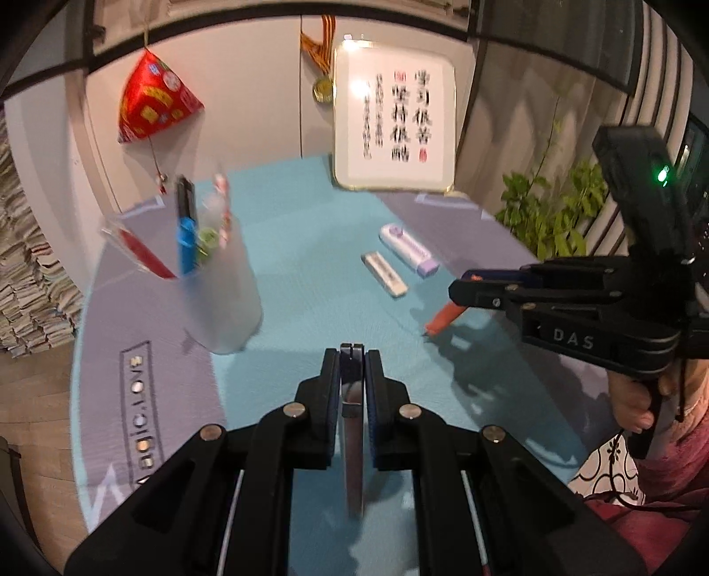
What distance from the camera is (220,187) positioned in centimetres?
15.5

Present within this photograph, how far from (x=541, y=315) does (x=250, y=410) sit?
0.193m

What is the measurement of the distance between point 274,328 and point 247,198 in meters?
0.228

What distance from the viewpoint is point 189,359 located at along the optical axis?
0.194 metres

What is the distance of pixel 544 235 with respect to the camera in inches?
22.00

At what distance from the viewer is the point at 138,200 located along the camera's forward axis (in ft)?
1.653

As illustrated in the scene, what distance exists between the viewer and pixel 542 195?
1.843 ft

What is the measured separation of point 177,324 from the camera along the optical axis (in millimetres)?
215

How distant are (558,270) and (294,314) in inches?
8.36

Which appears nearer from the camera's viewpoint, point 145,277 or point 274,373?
point 274,373

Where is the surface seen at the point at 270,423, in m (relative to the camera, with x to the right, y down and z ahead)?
(-0.025, 0.040, 0.071)

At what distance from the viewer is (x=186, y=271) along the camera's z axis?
0.131 metres

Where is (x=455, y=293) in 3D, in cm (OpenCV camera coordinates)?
(6.7, 0.3, 17.5)

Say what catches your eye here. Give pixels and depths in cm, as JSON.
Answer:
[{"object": "orange pen", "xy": [443, 317], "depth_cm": 19.9}, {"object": "frosted pen cup", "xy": [220, 284], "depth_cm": 15.9}, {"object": "dark grey pen", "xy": [352, 443], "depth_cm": 11.0}]

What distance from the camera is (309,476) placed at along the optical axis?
147mm

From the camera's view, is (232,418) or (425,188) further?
(425,188)

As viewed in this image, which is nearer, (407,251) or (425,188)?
(407,251)

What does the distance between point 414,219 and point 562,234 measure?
474 millimetres
